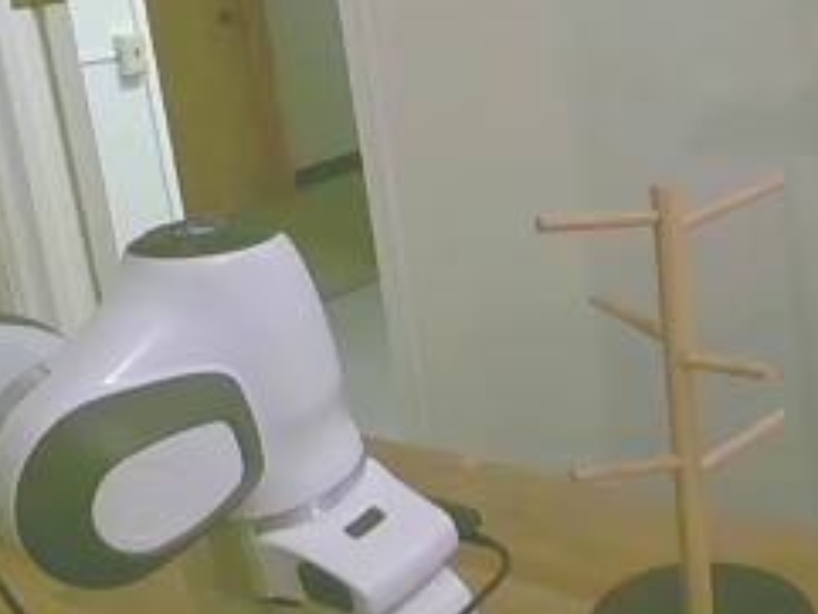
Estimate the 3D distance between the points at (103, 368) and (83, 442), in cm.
3.7
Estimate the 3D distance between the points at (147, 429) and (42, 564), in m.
0.07
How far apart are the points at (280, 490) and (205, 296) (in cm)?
10.2
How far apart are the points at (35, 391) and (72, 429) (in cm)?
3.5
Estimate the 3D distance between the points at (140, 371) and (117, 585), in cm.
9.1
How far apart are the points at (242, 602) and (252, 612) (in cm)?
0.8
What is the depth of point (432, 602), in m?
0.62
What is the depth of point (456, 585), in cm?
63.0
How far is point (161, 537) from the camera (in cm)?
55.8
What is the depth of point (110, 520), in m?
0.54
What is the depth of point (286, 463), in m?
0.61
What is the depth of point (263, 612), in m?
0.70
